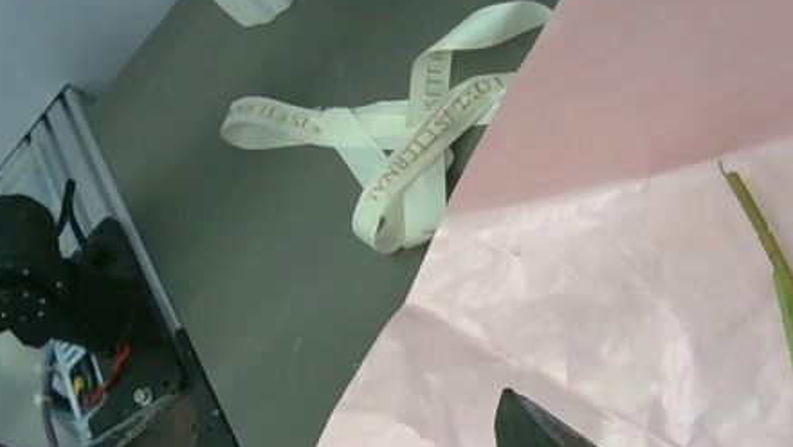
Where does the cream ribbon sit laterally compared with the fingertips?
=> 2.8 centimetres to the right
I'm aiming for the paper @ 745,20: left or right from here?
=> right
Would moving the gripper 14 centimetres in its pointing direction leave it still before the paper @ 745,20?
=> yes
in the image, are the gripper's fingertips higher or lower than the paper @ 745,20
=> lower
